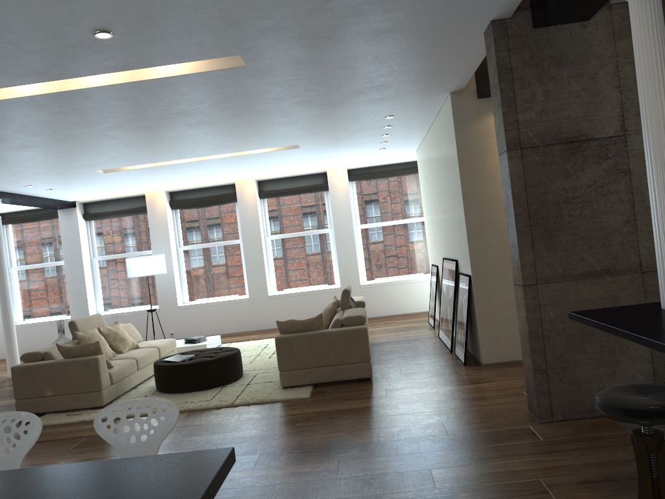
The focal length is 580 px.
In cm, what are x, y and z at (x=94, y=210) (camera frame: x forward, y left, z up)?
(1191, 492, 80)

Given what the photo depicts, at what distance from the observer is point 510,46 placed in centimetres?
424

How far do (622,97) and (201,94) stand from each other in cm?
348

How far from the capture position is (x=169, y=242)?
11.6 meters

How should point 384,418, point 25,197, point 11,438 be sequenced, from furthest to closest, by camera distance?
1. point 25,197
2. point 384,418
3. point 11,438

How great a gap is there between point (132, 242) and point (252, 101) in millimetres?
7276

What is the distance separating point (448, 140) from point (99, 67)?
3.97 meters

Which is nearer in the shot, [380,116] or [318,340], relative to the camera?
[318,340]

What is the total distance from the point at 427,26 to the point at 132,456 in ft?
11.3

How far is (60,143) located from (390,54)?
397cm

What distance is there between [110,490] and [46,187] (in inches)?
337

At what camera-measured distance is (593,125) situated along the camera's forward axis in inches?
166

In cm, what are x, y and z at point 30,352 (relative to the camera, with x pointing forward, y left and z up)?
(656, 344, -117)

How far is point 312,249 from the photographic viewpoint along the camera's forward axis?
11.7 meters

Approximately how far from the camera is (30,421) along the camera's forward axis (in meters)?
2.88

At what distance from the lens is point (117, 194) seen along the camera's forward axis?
11251 mm

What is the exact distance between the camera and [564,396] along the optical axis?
167 inches

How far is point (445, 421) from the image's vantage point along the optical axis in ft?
15.0

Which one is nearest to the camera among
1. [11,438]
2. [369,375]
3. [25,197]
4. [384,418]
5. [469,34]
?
[11,438]

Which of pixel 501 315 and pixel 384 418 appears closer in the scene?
pixel 384 418

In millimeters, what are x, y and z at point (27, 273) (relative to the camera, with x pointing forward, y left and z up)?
(12061, 6385, -510)

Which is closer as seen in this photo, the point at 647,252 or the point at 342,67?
the point at 647,252

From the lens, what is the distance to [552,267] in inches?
167
